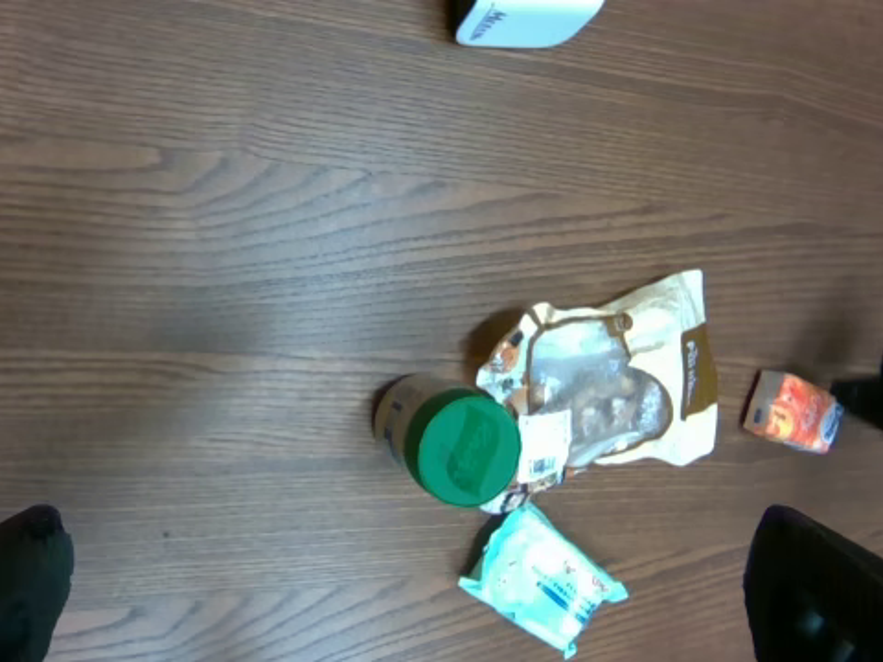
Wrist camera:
<question>In the camera image, the orange packet @ [795, 410] is present on which side of the dark green lid: left or right?</question>
<answer>Right.</answer>
<question>With x set to the orange packet @ [795, 410]'s center column, would img[:, x:] contain the dark green lid's center?</question>
<answer>No.</answer>
